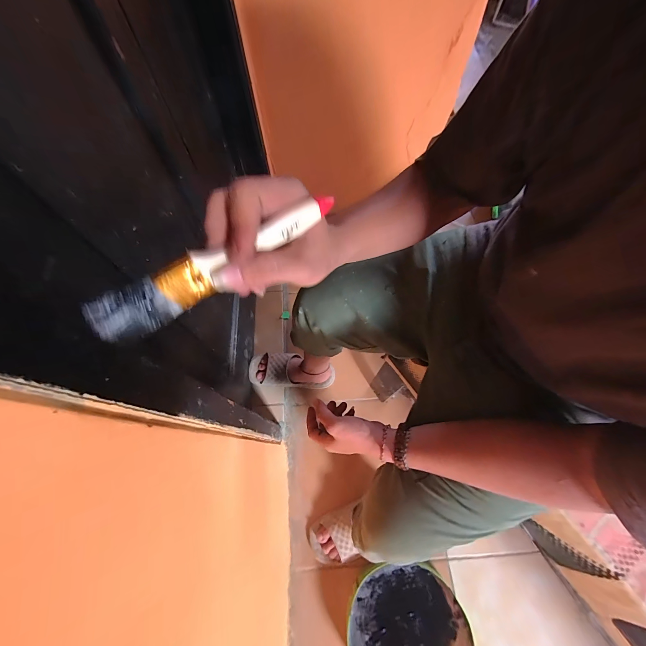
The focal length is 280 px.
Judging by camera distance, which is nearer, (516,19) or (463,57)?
(463,57)

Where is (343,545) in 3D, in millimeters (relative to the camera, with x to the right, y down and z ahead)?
(51, 538, 680)

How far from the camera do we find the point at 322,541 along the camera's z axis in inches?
27.78

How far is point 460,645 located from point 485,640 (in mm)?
65

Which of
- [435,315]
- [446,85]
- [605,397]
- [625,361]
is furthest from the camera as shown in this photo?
[446,85]

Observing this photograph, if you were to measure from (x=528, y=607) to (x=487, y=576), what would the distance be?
0.114 metres

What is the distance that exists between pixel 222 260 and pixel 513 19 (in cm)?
274.3

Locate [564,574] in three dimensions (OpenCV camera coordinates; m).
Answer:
(0.392, 0.409, 0.455)

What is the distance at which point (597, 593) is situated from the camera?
41.9cm

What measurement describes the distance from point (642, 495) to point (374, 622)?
2.401 ft

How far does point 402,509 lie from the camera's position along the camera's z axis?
0.343 meters

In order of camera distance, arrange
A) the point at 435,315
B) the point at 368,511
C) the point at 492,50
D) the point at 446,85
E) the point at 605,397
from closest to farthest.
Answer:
the point at 605,397 < the point at 368,511 < the point at 435,315 < the point at 446,85 < the point at 492,50

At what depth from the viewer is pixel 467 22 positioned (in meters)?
0.684

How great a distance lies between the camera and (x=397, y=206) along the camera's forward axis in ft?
0.990

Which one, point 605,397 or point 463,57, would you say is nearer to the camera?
point 605,397

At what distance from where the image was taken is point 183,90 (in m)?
0.519

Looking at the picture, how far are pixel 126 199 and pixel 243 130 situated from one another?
38.7 centimetres

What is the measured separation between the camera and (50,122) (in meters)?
0.361

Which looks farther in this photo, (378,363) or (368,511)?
(378,363)

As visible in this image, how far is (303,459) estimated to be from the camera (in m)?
0.811

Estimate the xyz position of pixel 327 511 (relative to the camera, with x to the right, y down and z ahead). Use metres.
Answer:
(0.012, 0.500, 0.745)

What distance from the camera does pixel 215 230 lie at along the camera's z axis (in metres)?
0.171

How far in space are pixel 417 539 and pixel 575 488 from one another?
175 mm
